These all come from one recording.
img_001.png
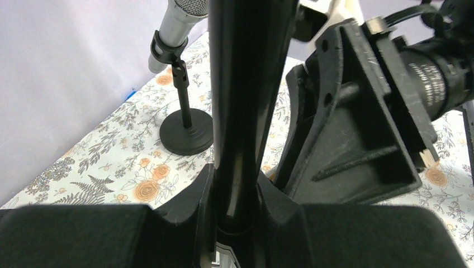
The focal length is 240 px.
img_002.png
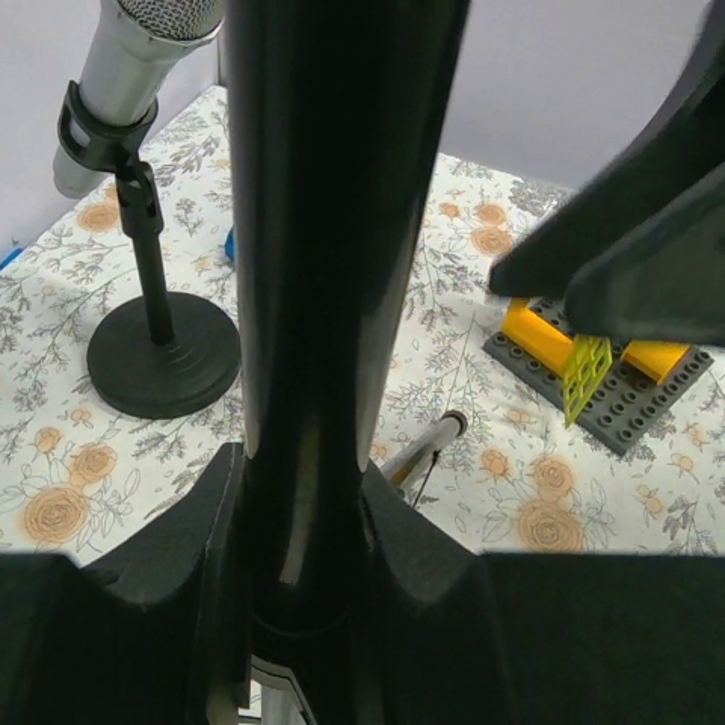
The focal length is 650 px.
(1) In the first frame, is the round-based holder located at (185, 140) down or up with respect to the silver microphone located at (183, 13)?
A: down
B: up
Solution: A: down
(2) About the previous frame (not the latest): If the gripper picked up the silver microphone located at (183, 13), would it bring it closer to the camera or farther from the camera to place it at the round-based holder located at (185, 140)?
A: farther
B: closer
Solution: A: farther
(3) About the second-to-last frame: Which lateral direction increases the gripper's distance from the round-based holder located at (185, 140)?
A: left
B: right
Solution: B: right
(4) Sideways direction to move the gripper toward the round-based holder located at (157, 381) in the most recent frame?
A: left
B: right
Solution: A: left
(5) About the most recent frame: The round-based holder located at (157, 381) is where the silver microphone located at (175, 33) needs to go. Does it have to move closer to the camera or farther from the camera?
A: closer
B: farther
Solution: B: farther
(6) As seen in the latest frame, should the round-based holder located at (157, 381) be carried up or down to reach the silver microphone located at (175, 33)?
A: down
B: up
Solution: B: up
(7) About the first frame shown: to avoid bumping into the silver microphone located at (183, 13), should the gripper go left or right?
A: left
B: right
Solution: B: right
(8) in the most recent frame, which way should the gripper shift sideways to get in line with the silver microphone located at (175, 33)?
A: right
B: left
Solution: B: left
